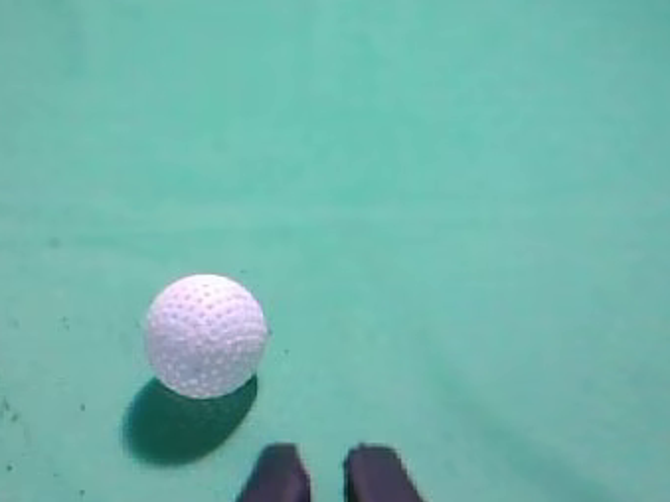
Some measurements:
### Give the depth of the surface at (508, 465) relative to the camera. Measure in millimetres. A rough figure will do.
291 mm

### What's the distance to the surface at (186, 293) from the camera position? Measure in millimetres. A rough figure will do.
309 mm

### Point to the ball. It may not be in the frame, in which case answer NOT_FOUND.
(206, 333)

